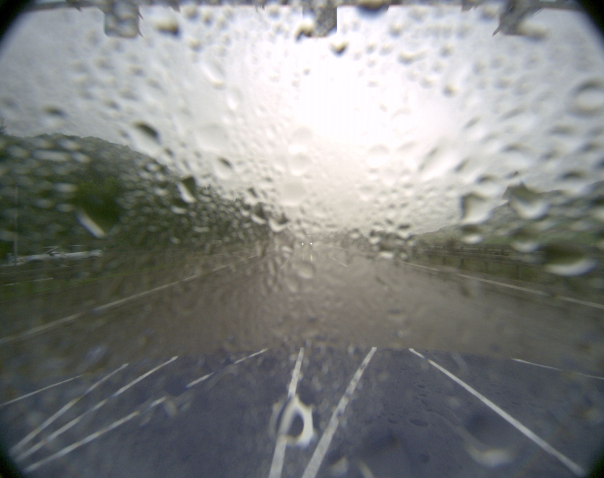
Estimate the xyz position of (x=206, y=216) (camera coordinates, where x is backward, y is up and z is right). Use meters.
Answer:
(-46.72, 5.54, -21.31)

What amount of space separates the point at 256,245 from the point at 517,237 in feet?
175

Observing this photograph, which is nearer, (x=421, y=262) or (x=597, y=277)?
(x=597, y=277)

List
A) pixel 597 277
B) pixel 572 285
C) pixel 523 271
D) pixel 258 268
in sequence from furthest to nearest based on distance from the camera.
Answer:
pixel 258 268, pixel 523 271, pixel 572 285, pixel 597 277

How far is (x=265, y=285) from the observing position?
779 centimetres

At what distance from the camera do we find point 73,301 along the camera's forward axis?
256 inches

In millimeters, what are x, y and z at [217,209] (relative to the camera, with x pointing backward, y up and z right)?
(-48692, 7228, -19791)

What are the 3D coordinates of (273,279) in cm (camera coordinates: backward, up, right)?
(-911, -162, -127)

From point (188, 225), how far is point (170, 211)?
5328mm

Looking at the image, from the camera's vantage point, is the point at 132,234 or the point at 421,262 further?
the point at 132,234

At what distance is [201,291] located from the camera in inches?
287

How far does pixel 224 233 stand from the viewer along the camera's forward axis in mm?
47971

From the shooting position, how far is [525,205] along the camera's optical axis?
7.61 m

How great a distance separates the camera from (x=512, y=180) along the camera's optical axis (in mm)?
7539

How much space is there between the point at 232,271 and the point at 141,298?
555cm

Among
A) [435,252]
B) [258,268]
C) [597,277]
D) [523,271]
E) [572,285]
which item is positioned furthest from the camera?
[435,252]

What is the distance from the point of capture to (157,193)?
138 ft

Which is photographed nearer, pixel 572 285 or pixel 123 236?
pixel 572 285

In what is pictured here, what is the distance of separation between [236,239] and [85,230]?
29057 mm

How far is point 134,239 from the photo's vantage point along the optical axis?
3942cm

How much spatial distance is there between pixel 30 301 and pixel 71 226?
4511 centimetres

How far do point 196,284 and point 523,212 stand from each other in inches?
494

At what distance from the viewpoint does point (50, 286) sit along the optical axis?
28.4 feet
